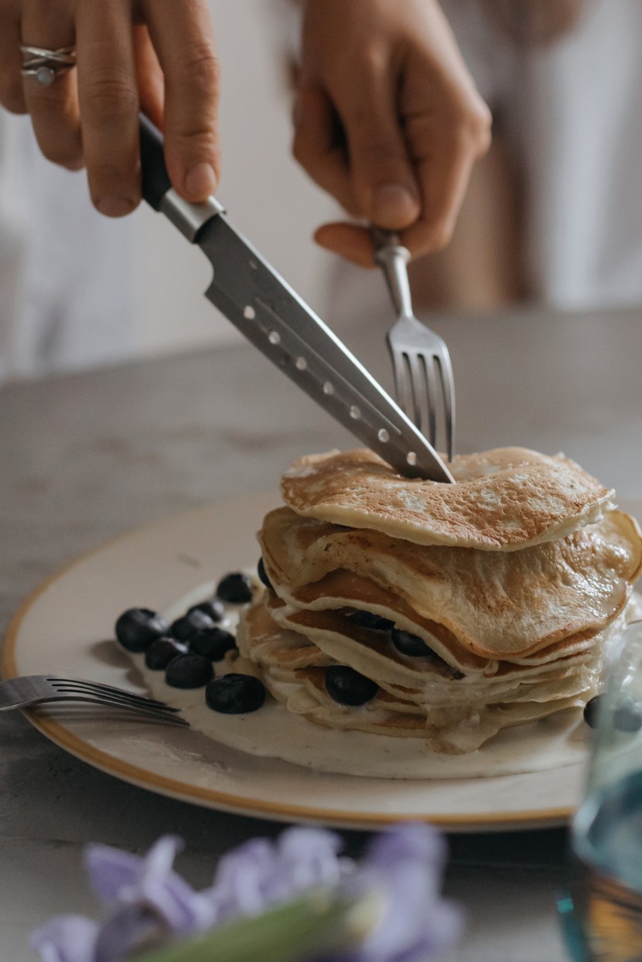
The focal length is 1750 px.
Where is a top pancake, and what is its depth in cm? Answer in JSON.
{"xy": [452, 511], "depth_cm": 46.6}
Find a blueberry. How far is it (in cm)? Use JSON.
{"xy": [235, 694], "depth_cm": 47.7}
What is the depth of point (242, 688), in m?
0.477
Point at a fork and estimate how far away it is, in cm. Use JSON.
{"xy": [414, 350], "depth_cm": 55.2}
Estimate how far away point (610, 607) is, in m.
0.478
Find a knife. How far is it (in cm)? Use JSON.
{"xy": [288, 324], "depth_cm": 50.9}
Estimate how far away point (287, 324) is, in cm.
50.9
